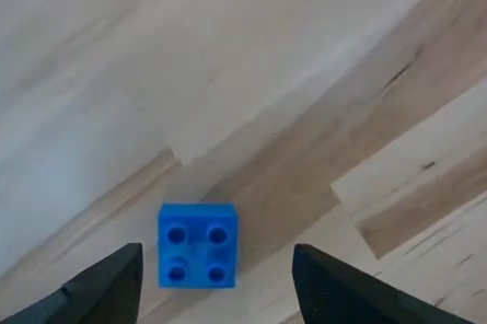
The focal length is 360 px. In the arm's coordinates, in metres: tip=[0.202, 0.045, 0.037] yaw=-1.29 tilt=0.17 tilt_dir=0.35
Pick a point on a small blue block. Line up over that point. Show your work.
Small blue block: pixel (197, 226)
Spot straight below the gripper: (219, 236)
Error right in the picture ≈ -0.008 m
Error up in the picture ≈ 0.003 m
Picture right, in the arm's axes = (cos(yaw), sin(yaw)) = (cos(-1.29), sin(-1.29)) = (0.277, -0.961)
Picture up, in the arm's axes = (-sin(yaw), cos(yaw)) = (0.961, 0.277)
Move = error right × picture right + error up × picture up = -0.008 × (0.277, -0.961) + 0.003 × (0.961, 0.277) = (0.001, 0.009) m
Goal = tip + move = (0.202, 0.045) + (0.001, 0.009) = (0.203, 0.054) m
Distance to move = √(0.001² + 0.009²) = 0.009 m
Lined up before the move (within 0.02 m)? 0.009 < 0.02, so yes
